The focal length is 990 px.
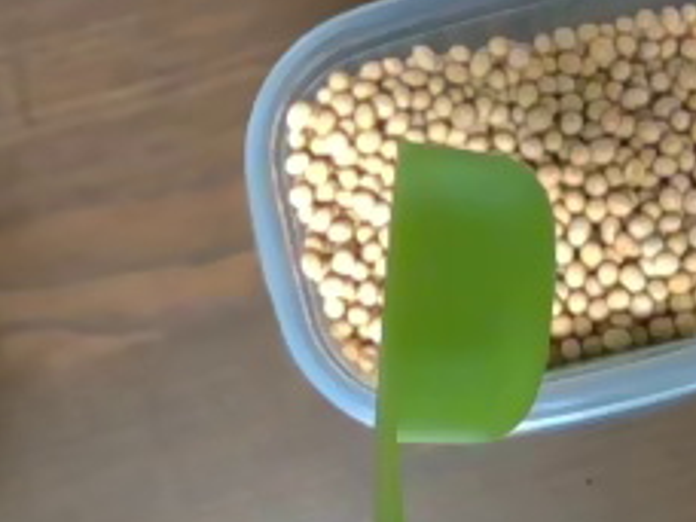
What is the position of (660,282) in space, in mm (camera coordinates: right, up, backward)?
(86, -6, -270)

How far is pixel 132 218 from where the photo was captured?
346 mm

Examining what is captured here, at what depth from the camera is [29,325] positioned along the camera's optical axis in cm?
34.4

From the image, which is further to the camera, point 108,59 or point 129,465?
point 108,59

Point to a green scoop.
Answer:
(468, 294)

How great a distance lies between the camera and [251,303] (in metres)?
0.336

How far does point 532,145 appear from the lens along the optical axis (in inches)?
11.06

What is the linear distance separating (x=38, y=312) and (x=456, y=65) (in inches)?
6.59

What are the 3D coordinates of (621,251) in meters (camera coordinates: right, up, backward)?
(0.075, 0.002, -0.273)

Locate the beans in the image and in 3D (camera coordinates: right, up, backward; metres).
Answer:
(636, 129), at (0.081, 0.037, -0.280)

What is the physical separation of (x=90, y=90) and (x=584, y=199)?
178 millimetres

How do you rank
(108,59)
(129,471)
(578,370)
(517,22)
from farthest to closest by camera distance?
(108,59) > (129,471) > (517,22) > (578,370)

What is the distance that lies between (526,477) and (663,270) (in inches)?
3.45

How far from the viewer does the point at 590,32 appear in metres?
0.286

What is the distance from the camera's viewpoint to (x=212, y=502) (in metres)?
0.328

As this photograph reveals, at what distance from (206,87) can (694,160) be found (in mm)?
165

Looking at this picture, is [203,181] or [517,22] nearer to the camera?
[517,22]

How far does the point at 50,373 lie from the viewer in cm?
34.1

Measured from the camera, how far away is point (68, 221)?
0.348 metres
